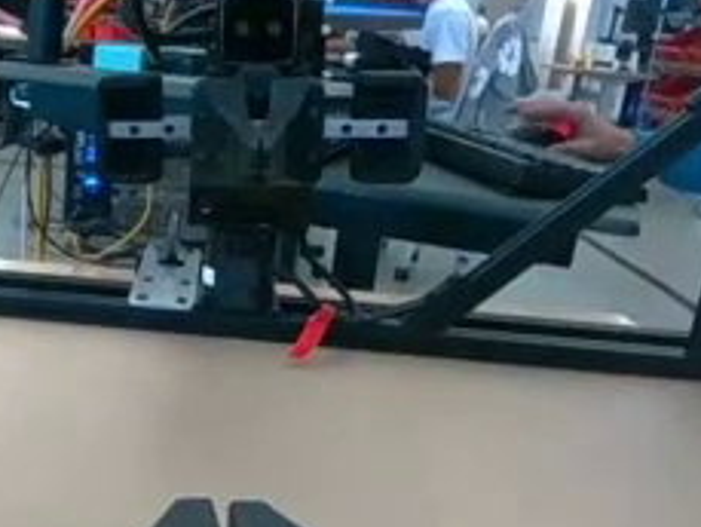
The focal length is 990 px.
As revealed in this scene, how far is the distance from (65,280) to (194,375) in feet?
0.478

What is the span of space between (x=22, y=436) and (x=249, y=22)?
24.6cm

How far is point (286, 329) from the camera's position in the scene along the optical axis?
0.615 metres

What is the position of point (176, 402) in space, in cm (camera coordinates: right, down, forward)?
(-9.1, 7.2, 50.8)

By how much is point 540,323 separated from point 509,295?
0.063m

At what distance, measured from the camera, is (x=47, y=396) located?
1.610ft

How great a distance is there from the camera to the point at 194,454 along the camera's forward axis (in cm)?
45.9

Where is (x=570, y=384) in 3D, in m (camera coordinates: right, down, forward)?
(0.123, 0.071, 0.606)

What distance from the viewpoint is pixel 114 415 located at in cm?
48.4

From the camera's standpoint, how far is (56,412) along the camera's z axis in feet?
1.568

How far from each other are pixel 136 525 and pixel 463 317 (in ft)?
0.993

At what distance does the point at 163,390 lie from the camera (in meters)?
0.518

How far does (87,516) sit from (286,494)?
91mm

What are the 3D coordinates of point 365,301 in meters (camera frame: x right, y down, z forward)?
(0.007, 0.026, 0.666)

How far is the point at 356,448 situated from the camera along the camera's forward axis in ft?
1.608

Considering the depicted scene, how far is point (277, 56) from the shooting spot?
54.6 cm

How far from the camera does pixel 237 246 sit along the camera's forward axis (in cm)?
63.0
